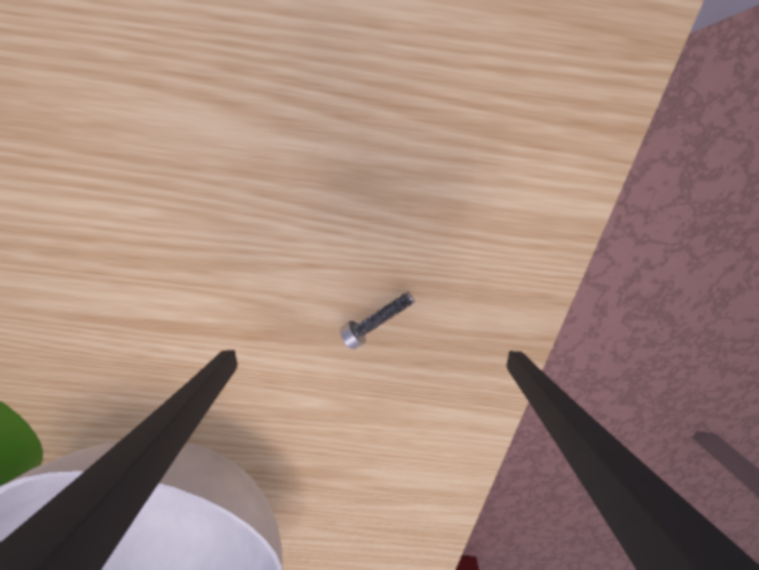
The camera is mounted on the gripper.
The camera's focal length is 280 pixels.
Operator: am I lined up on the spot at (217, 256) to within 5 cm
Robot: No.
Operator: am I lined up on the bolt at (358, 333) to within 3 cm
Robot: Yes.
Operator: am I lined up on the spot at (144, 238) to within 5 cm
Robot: No.
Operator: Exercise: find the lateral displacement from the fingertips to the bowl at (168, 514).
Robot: 17.3 cm left.
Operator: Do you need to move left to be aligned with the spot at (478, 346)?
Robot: No.
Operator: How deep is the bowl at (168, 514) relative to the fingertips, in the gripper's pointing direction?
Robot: 6.4 cm.
